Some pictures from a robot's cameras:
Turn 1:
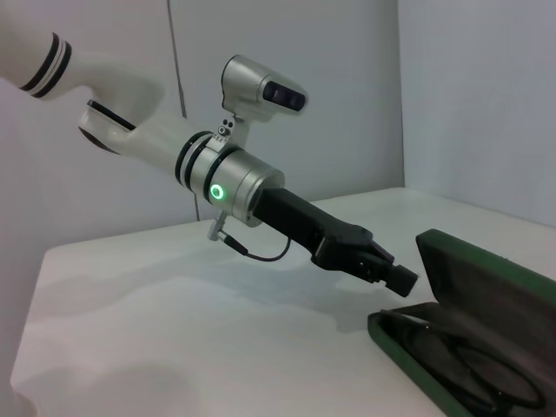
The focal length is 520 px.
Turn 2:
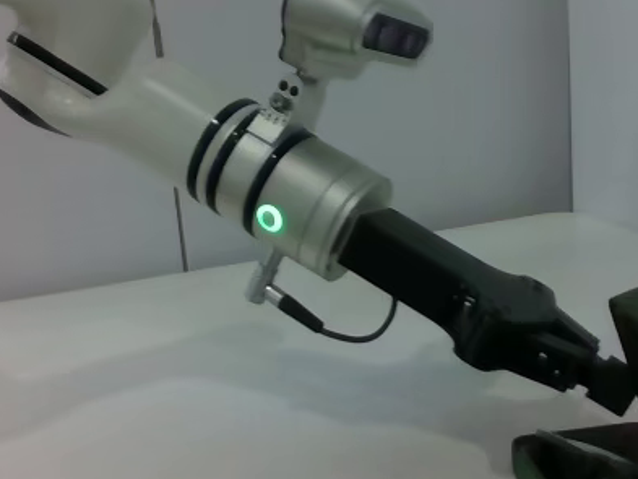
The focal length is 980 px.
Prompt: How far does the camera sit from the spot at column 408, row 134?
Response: Approximately 93.3cm

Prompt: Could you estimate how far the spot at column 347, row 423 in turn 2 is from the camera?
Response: Approximately 55.4cm

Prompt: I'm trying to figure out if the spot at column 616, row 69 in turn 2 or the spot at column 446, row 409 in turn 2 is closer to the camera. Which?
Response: The spot at column 446, row 409 in turn 2

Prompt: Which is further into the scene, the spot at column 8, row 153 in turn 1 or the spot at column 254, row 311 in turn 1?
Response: The spot at column 8, row 153 in turn 1

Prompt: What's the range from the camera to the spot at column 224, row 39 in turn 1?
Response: Approximately 82.8cm

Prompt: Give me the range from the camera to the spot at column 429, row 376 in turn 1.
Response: Approximately 39.0cm

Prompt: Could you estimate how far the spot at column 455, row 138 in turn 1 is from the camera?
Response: Approximately 83.8cm

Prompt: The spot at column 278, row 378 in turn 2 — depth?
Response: Approximately 62.2cm

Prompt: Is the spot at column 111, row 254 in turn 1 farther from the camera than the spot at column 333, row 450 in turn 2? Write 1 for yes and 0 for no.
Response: 1

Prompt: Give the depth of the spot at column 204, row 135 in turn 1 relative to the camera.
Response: Approximately 48.2cm

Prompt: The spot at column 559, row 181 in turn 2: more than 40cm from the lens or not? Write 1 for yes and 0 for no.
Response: 1

